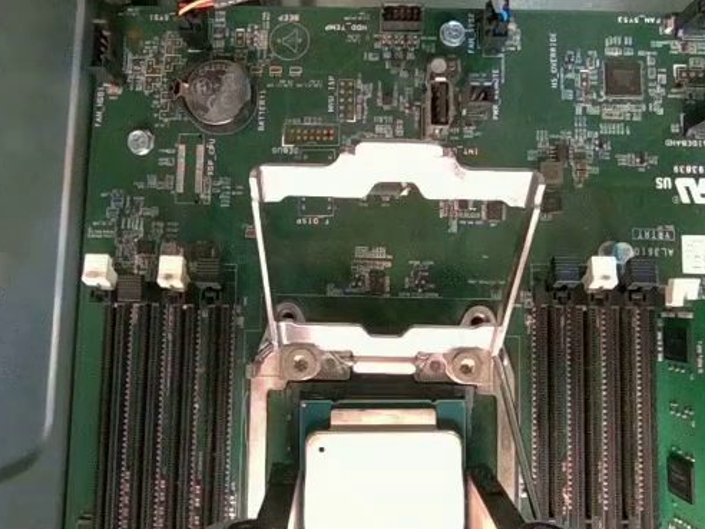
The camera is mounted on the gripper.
Pixel <168, 330> lies at a distance from the coin battery at <218, 92> of about 7.1cm.
The image puts the coin battery at <218, 92> at a depth of 16.5cm.
From where the picture was taken, pixel <390, 311> is about 16.7cm away.
